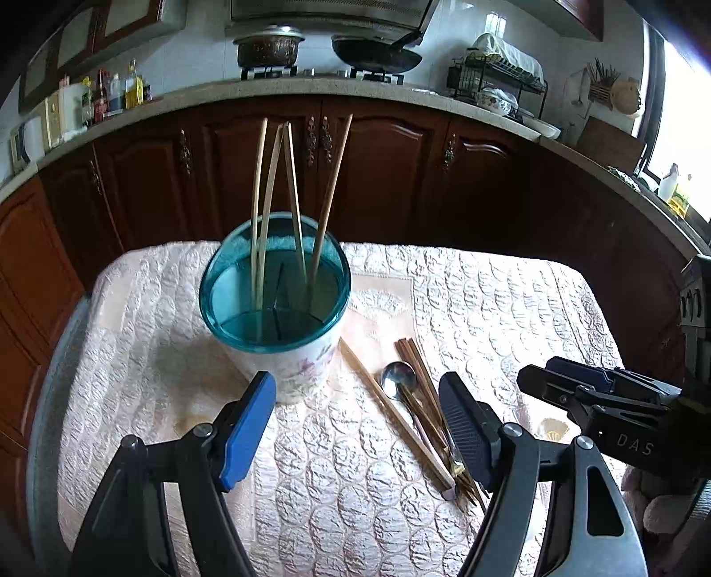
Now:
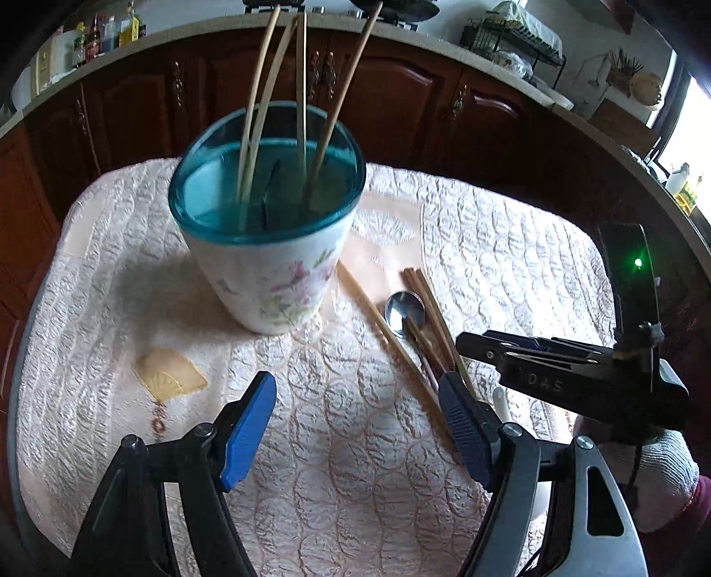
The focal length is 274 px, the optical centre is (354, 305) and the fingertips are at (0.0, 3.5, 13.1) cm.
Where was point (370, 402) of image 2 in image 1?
[369, 454]
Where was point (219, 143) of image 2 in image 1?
[234, 250]
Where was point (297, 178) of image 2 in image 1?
[299, 279]
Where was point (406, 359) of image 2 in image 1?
[399, 418]
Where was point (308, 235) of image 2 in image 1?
[312, 341]
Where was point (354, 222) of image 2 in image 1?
[353, 302]
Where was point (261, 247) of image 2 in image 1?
[276, 354]
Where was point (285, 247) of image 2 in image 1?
[294, 351]
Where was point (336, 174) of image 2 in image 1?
[329, 277]
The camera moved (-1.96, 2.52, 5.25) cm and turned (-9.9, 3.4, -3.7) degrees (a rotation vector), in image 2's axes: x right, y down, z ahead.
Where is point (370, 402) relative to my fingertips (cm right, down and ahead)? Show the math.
Match in image 1: (369, 454)
Lens distortion: large, but it mostly cancels out here
Without the rotation = (369, 454) rotated by (9.9, -3.4, 3.7) degrees = (345, 397)
Parallax in x = 345 - 370 = -25 px
Pixels from centre = 345 - 354 = -9 px
Depth = (focal length * move right - pixels from centre * move ahead) / parallax = (274 * (-1.96) - (-9) * 5.25) / (-25) = (-537.04 - (-47.25)) / (-25) = -489.79 / (-25) = 19.6 cm
Right of the camera: about 1.2 cm
Down from the camera: about 7.3 cm
From the fingertips = (right, down, depth) - fingertips = (1.2, 7.3, 19.6) - (0.0, 3.5, 13.1) = (1.2, 3.8, 6.5) cm
Between the fingers? no
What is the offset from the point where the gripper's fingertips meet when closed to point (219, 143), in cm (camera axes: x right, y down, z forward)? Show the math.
Match in image 1: (234, 250)
Lens distortion: too large to triangulate
Depth: about 15.3 cm
Right of the camera: about -9.7 cm
Down from the camera: about -11.6 cm
From the fingertips = (right, down, depth) - fingertips = (-9.7, -11.6, 15.3) - (0.0, 3.5, 13.1) = (-9.7, -15.1, 2.2) cm
Between the fingers? no
